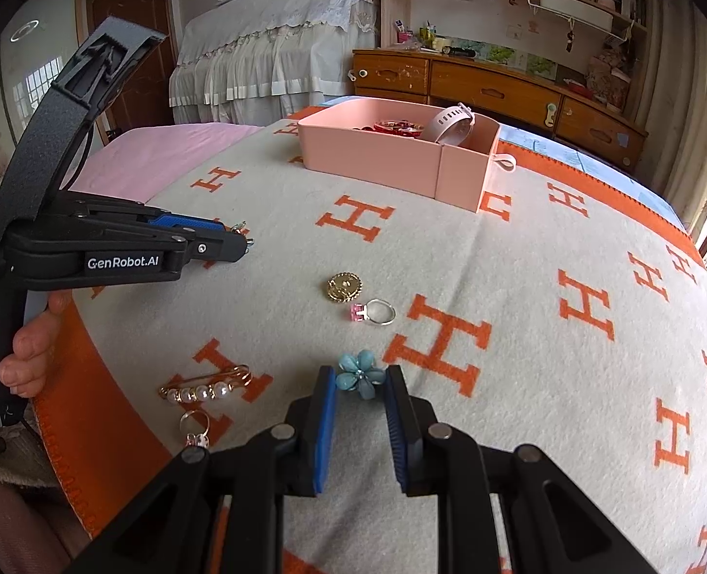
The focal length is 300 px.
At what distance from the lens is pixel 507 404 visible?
0.373 ft

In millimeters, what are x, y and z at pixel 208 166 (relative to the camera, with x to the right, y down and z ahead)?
(-171, -143, 301)

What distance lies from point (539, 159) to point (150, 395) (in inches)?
17.38

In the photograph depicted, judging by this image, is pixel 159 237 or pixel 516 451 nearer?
pixel 516 451

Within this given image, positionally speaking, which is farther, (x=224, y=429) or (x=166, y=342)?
(x=166, y=342)

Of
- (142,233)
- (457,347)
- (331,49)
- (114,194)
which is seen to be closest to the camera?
(142,233)

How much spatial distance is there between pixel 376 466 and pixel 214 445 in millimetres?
71

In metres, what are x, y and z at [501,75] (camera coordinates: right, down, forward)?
(0.501, -0.732, 0.734)

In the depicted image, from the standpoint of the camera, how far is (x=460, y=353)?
0.134m

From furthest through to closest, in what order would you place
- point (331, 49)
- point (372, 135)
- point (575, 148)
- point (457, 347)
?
point (331, 49), point (575, 148), point (372, 135), point (457, 347)

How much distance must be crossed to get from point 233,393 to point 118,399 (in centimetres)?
7.6

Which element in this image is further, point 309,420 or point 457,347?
point 457,347

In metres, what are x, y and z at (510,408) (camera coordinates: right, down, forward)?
(0.071, 0.054, 0.112)

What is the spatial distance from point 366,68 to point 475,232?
1164mm

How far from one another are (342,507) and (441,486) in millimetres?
55

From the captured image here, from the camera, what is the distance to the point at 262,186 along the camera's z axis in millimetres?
250

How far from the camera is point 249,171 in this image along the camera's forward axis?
276 mm

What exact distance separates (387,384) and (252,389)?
63 millimetres

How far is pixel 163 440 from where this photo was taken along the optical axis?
106mm

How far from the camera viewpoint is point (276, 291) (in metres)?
0.165

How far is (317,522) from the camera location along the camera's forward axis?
0.283 ft

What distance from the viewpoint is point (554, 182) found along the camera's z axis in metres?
0.256

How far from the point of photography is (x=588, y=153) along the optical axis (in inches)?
24.41
